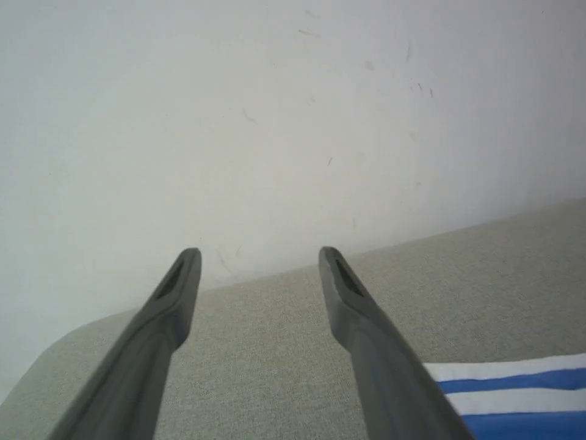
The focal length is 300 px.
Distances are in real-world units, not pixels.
d(the point at [220, 302], the point at [98, 192]): 11.3 in
the point at [460, 295] ↔ the point at [156, 261] distance: 19.7 in
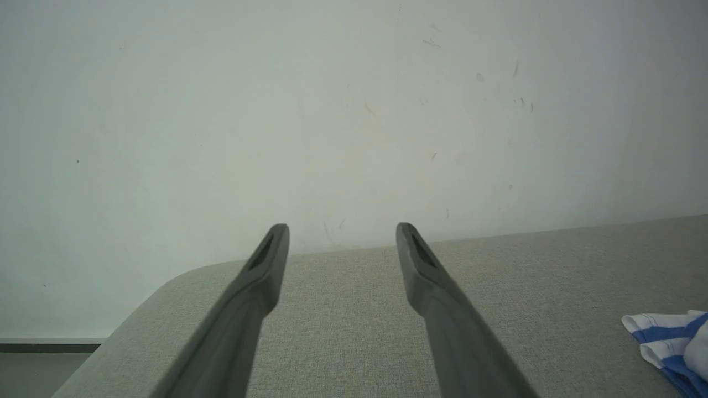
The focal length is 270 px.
d(the point at [107, 289], the point at [491, 253]): 36.9 in
the point at [300, 91] ↔ the point at [579, 16] distance: 19.2 in
